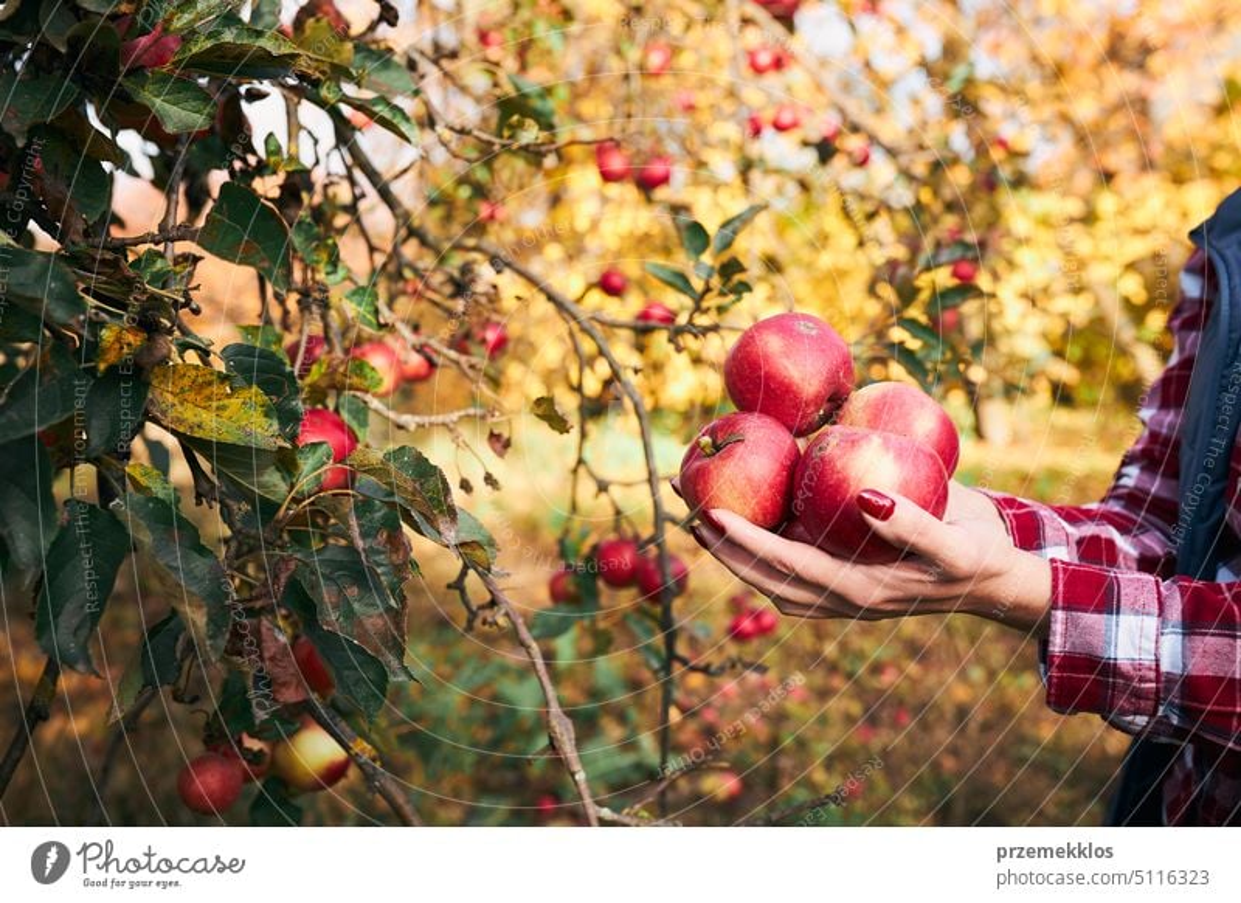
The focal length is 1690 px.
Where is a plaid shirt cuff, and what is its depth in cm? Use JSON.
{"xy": [1103, 643], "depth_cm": 92.0}
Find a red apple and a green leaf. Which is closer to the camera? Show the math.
Red apple: pixel (860, 472), depth ≈ 89.6 cm
Green leaf: pixel (182, 562), depth ≈ 78.2 cm
Depths: 78.2 < 89.6
Answer: green leaf
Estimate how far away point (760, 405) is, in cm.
98.0
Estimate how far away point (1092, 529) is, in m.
1.068
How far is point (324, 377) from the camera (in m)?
1.024
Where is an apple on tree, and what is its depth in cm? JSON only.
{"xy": [334, 438], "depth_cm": 94.8}
